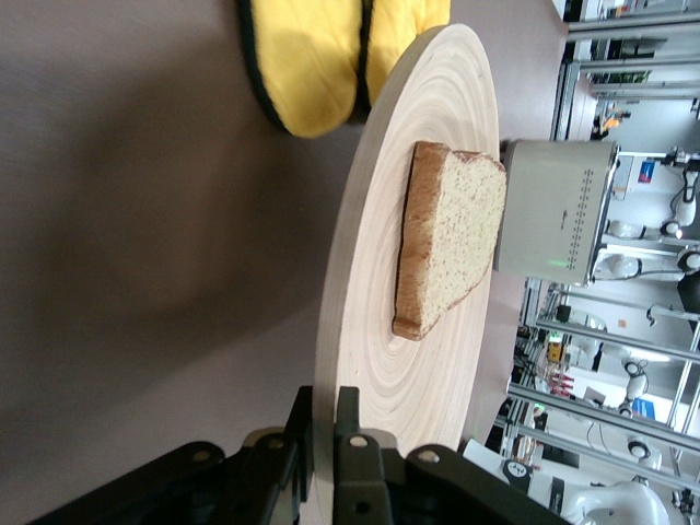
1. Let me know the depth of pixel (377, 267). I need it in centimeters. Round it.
Roughly 22cm.
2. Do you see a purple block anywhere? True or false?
False.
